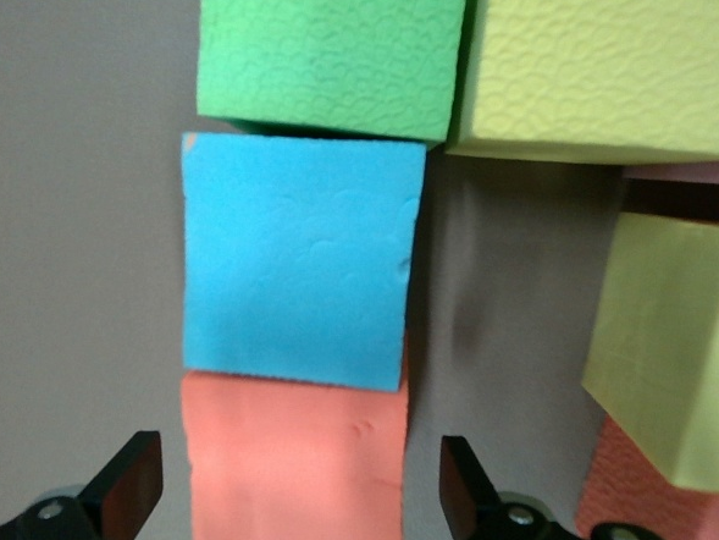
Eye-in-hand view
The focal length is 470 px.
### Is the green block at 337,56 less than 8 centimetres away from the gripper tips or not? Return a boolean.
false

### how far sideways is the yellow block at 652,367 from the tool tip
In cm, please. Use signs: + is left.
-9.8

### does the pink block at 297,462 fall within 2 centimetres of gripper tips
Return a boolean.
false

### The gripper tips — how far from the light blue block at 299,226 in cm?
8.9

### Depth of the yellow block at 652,367 from the viewer in cm?
12.9

### To have my jaws aim straight at the yellow block at 652,367, which way in my camera view: up or down?
up

